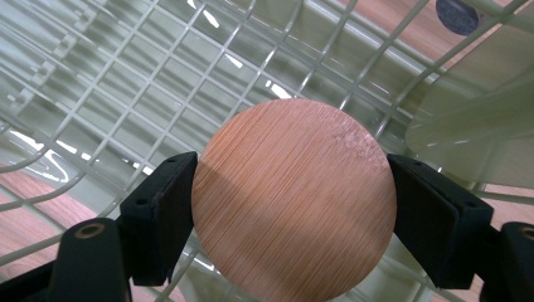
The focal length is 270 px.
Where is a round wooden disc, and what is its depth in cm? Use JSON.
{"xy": [295, 203], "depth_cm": 8.0}
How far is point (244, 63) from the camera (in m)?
0.198
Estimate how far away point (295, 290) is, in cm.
7.6
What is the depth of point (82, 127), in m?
0.199
